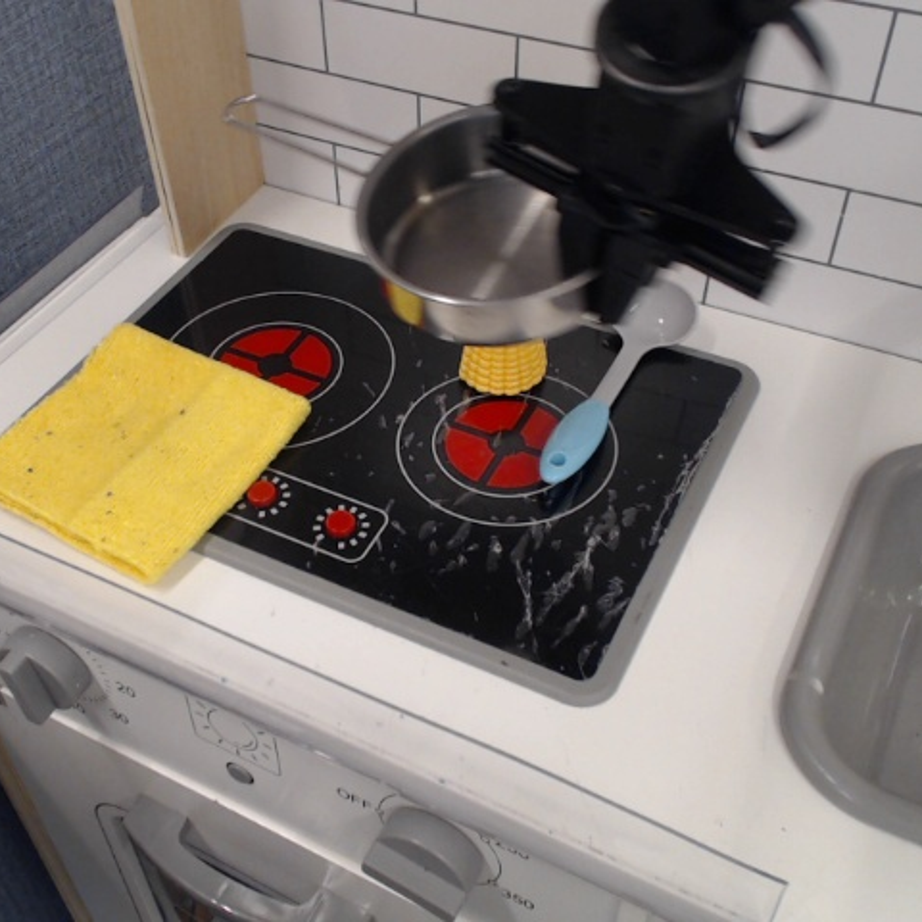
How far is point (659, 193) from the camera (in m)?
0.338
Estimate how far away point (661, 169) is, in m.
0.330
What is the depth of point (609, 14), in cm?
30.6
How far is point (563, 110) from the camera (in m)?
0.354
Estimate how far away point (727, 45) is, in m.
0.302
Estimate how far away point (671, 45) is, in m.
0.293
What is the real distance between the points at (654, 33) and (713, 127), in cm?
5.8
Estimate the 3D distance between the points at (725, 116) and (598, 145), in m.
0.043
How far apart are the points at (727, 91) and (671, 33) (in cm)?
5.2
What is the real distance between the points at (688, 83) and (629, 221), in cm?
7.0
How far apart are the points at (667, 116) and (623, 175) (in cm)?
3.0
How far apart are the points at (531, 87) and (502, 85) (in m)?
0.009
